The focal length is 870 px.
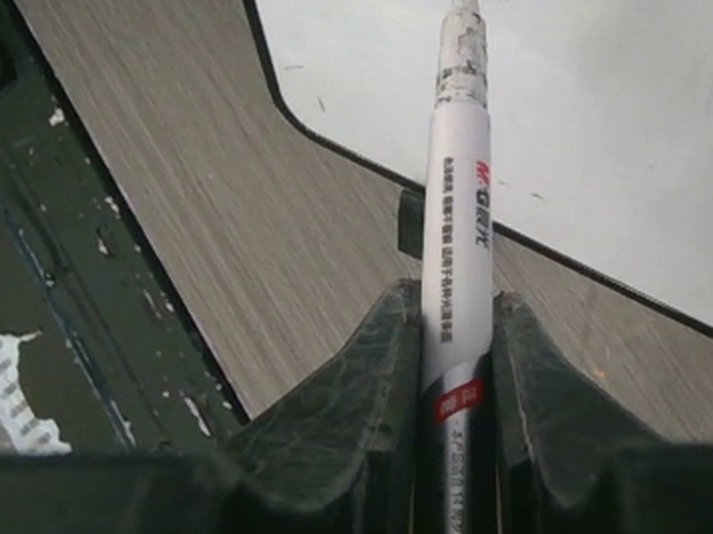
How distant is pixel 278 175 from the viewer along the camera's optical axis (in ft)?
1.300

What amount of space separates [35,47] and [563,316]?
30.5 centimetres

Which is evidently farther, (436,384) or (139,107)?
(139,107)

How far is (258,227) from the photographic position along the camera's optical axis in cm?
40.4

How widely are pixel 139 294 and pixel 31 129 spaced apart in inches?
4.15

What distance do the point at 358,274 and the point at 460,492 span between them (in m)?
0.276

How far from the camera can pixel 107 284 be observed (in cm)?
44.7

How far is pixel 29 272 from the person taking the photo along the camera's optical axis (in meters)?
0.467

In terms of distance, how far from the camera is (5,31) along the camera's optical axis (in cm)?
46.6

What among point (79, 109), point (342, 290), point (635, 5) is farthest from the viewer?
point (79, 109)

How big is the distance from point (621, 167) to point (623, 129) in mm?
18

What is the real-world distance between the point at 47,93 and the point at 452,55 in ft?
1.185

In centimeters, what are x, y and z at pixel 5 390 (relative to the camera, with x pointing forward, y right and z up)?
(48.2, -17.9, -6.3)

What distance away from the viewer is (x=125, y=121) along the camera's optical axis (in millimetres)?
435

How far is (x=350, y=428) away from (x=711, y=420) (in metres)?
0.265

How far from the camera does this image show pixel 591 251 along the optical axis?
312 mm

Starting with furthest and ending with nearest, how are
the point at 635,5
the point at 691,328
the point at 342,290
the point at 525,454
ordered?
the point at 342,290 → the point at 691,328 → the point at 635,5 → the point at 525,454

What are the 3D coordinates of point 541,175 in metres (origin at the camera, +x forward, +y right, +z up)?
(0.294, 0.064, 0.032)

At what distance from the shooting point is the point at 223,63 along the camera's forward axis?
1.331 feet

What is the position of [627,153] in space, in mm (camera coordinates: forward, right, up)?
(257, 83, 35)

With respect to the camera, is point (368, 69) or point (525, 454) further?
point (368, 69)

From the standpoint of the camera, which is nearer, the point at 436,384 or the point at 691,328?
the point at 436,384

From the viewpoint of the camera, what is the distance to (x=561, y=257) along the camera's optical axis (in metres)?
0.332
